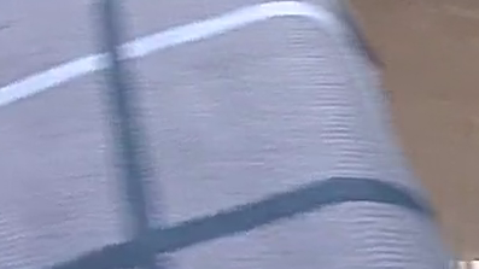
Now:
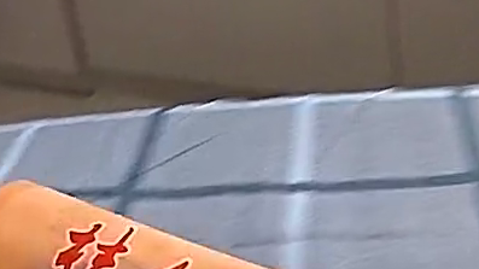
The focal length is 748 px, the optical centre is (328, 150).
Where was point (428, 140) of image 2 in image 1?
out of view
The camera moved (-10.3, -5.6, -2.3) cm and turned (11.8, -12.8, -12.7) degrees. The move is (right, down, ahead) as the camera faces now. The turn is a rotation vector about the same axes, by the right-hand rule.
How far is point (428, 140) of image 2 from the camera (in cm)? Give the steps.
Same point in image 1: out of view, so can't triangulate
Depth by eye ≈ 46.2 cm
